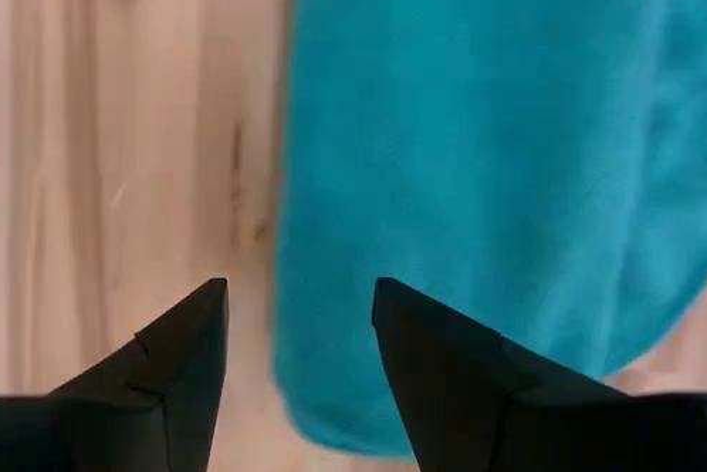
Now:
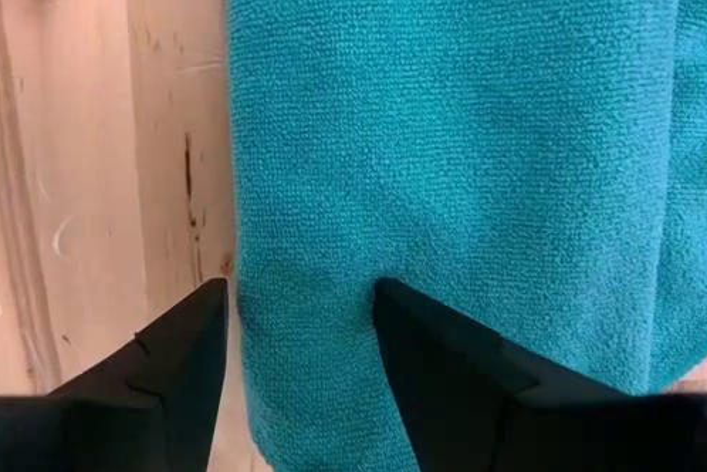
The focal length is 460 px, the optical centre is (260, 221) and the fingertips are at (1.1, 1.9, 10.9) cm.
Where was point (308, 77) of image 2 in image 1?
[354, 82]
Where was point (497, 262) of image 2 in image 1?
[496, 253]
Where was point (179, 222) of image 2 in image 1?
[223, 194]
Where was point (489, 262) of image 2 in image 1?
[489, 253]
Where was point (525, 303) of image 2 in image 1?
[514, 291]
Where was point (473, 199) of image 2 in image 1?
[483, 195]
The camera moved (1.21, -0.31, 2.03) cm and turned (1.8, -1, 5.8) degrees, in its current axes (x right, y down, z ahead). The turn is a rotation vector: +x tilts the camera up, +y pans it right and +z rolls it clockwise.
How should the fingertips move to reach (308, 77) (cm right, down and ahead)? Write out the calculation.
Same point in image 1: (354, 82)
Lens distortion: small
With the camera's turn undone = (354, 82) rotated by (-1.8, 1, -5.8) degrees = (348, 88)
Shift in x = 348 − 308 = 40 px
Pixels from centre = 348 − 260 = 88 px
Depth = (focal length × move right − pixels from centre × move ahead) / shift = (460 × 1.21 − 88 × 2.03) / 40 = (556.6 − 178.64) / 40 = 377.96 / 40 = 9.4 cm
Right of the camera = (x − centre x) × depth / focal length = (308 − 260) × 9.4 / 460 = 1.0 cm
Down from the camera = (y − centre y) × depth / focal length = (77 − 221) × 9.4 / 460 = -2.9 cm
Offset = (right, down, depth) − fingertips = (1.0, -2.9, 9.4) − (1.1, 1.9, 10.9) = (-0.1, -4.8, -1.5) cm
Would closing now pinch that exact spot? no
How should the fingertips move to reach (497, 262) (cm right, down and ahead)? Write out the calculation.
Same point in image 1: (496, 253)
Lens distortion: small
With the camera's turn undone = (496, 253) rotated by (-1.8, 1, -5.8) degrees = (509, 243)
Shift in y = 243 − 262 = -19 px
Pixels from centre = 243 − 221 = 22 px
Depth = (focal length × move down − pixels from centre × move ahead) / shift = (460 × (-0.31) − 22 × 2.03) / (-19) = (-142.6 − 44.66) / (-19) = -187.26 / (-19) = 9.9 cm
Right of the camera = (x − centre x) × depth / focal length = (497 − 260) × 9.9 / 460 = 5.1 cm
Down from the camera = (y − centre y) × depth / focal length = (262 − 221) × 9.9 / 460 = 0.9 cm
Offset = (right, down, depth) − fingertips = (5.1, 0.9, 9.9) − (1.1, 1.9, 10.9) = (4.0, -1.0, -1.0) cm
Would closing now pinch that exact spot? maybe
